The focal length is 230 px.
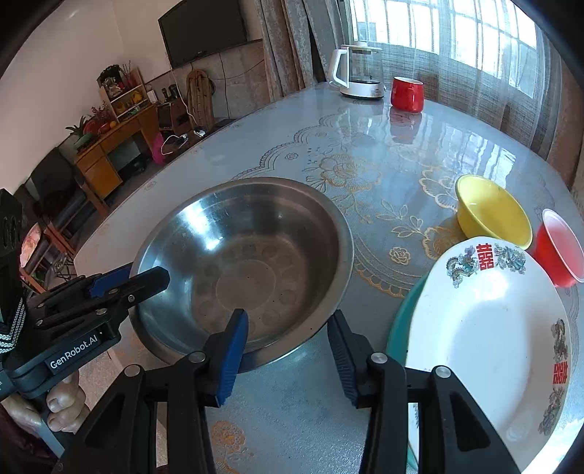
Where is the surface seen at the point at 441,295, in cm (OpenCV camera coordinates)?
(9.7, 2.6, 11.5)

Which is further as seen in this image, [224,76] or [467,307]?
[224,76]

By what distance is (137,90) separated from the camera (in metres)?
1.72

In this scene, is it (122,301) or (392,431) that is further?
(122,301)

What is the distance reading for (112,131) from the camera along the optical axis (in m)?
1.59

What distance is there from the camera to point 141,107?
177.0 centimetres

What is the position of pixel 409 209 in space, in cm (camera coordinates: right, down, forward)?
(14.2, -5.3, 22.8)

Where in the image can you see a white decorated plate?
[489, 328]

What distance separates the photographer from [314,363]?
0.497 ft

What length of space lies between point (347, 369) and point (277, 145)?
363 millimetres

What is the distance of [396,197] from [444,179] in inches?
4.26

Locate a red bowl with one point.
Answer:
[560,248]

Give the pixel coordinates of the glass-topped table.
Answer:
(383, 153)

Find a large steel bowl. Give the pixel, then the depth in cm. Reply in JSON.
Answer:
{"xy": [248, 263], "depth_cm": 20.2}

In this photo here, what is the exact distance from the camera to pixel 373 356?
2.93 inches

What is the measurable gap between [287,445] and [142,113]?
282.8cm

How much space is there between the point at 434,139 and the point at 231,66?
151.0 centimetres

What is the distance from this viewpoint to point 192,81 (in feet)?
4.29

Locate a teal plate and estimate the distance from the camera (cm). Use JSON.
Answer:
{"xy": [398, 325], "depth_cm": 14.5}

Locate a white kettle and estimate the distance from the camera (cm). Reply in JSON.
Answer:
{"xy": [359, 73], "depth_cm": 46.3}

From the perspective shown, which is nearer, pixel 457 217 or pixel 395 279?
pixel 395 279

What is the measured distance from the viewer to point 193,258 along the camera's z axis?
0.651 feet

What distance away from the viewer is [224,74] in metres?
1.20
